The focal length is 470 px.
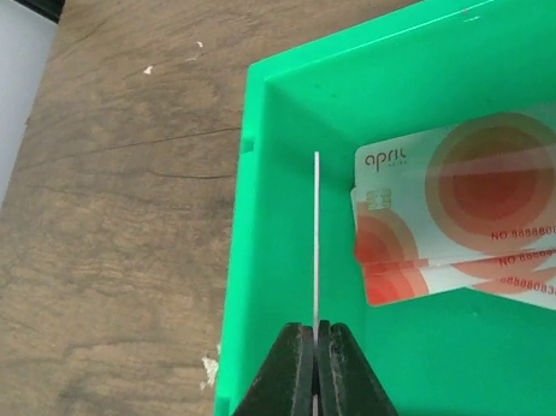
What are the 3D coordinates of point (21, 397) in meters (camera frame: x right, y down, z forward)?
(-0.198, 0.146, 0.382)

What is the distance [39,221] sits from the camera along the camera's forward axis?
0.44m

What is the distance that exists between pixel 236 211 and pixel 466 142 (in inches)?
3.71

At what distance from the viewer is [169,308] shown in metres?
0.30

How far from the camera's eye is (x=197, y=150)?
0.32 m

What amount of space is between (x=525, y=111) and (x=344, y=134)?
75 millimetres

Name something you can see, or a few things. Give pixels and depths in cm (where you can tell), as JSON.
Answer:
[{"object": "bin", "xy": [406, 51], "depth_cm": 15.0}, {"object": "card", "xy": [318, 245]}]

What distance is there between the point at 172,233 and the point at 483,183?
0.21m

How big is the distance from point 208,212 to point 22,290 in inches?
9.19

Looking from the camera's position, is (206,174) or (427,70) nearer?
(427,70)

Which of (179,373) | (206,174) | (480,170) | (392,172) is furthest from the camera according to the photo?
(206,174)

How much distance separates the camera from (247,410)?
6.3 centimetres

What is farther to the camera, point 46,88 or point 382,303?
point 46,88

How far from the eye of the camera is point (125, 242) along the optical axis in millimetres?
347

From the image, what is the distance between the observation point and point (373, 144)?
0.21 meters

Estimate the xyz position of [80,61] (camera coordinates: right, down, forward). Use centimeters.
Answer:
(-20.1, -14.9, 48.2)

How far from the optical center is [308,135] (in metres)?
0.19

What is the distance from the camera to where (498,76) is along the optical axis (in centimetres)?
15.6
